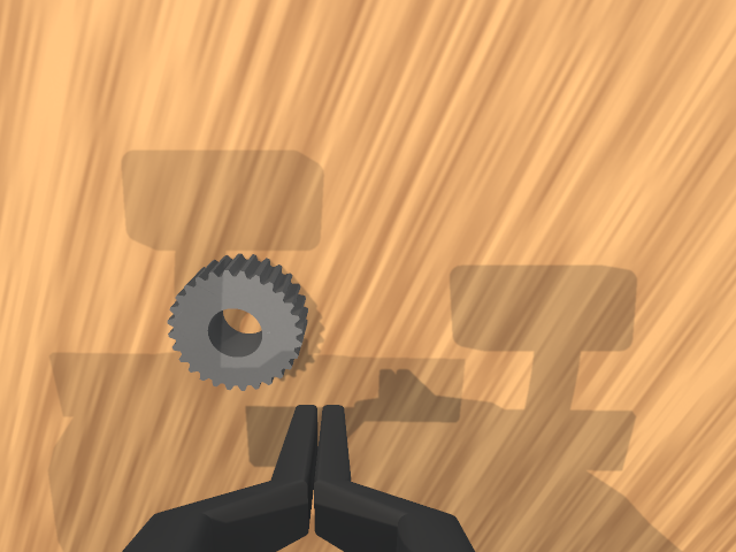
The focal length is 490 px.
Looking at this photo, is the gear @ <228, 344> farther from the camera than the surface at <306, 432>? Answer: Yes
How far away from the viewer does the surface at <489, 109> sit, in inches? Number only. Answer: 5.6
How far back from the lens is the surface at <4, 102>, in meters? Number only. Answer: 0.141
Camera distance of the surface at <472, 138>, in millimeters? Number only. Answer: 144
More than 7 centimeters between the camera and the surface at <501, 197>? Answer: Yes
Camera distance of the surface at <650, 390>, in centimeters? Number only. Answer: 17.4
